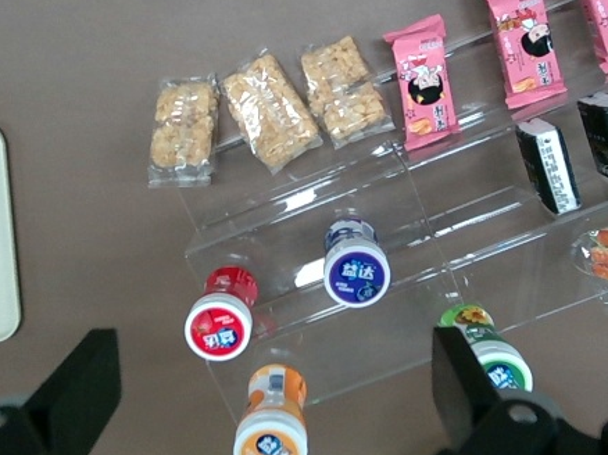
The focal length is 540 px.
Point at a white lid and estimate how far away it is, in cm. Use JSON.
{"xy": [220, 300], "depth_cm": 44.5}
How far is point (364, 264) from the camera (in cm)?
43.6
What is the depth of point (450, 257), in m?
0.612
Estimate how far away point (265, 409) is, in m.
0.408
